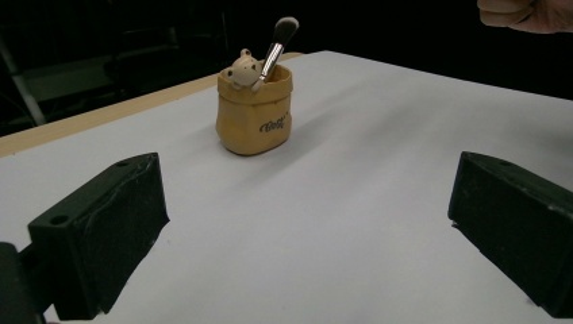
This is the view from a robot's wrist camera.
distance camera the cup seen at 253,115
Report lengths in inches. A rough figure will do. 11 inches
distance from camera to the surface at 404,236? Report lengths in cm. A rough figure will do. 23 centimeters
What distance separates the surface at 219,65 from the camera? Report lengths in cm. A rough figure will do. 139 centimeters
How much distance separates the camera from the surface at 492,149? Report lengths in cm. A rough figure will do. 34 centimeters
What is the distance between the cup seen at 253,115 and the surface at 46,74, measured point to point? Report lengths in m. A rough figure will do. 1.50 meters
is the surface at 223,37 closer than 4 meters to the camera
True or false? true
